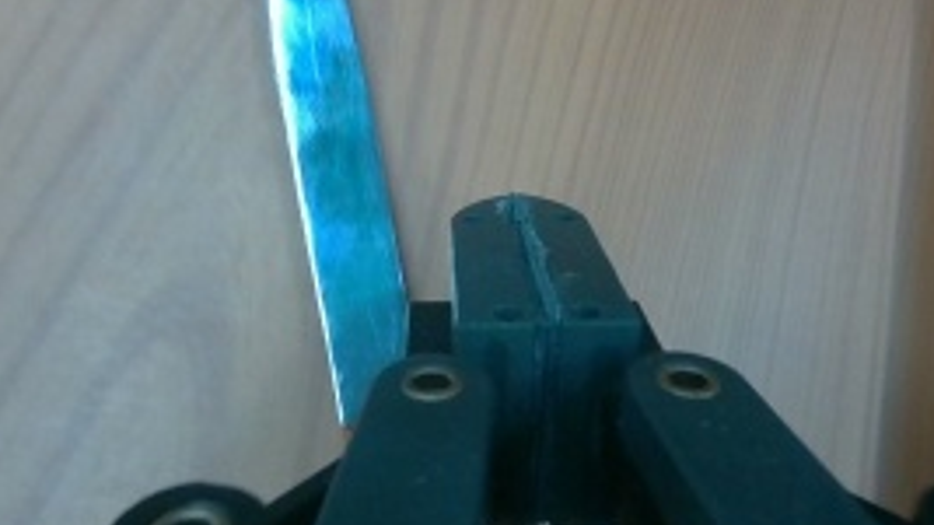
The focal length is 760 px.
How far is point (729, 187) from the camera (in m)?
0.139
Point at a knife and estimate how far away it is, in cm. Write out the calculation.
Pixel: (313, 47)
Endpoints: (291, 146), (373, 131)
Span in pixels = sqrt((373 - 291)^2 + (146 - 131)^2) = 83 px
True span ≈ 1.5 cm
Distance from the camera = focal length * true span / span in pixels = 760 * 1.5 / 83 = 13.7 cm
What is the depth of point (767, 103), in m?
0.146
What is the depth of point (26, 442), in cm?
11.7
